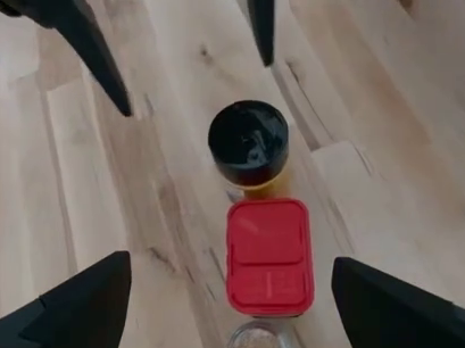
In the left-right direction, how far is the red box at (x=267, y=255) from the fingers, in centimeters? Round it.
Right by 3 centimeters.
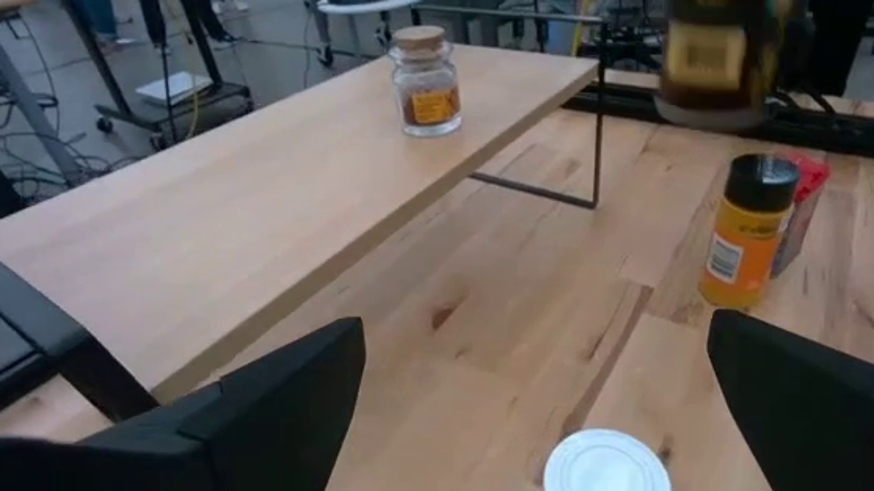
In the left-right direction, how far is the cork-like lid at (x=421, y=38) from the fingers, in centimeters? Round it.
Left by 5 centimeters.
